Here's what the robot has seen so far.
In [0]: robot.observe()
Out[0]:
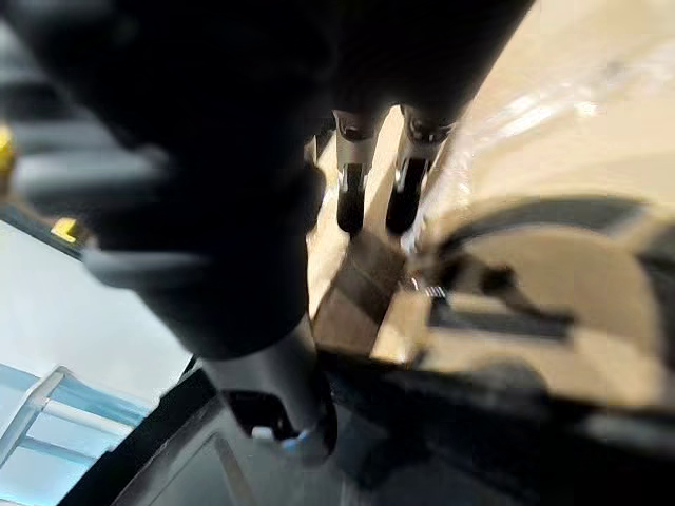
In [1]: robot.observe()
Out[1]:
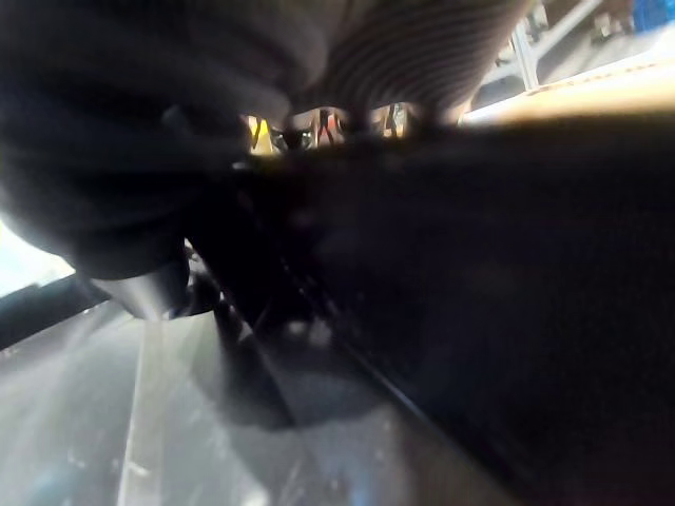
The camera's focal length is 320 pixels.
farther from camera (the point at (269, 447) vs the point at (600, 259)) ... The point at (269, 447)
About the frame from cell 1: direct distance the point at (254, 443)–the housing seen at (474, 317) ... 5.1cm
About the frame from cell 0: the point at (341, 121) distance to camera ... 11.3cm
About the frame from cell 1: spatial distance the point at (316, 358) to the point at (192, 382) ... 3.6cm
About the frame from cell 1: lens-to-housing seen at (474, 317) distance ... 5.5cm
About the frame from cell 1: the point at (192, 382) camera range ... 8.9cm
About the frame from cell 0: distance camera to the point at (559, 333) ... 7.2cm
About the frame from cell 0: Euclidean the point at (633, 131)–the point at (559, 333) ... 10.2cm
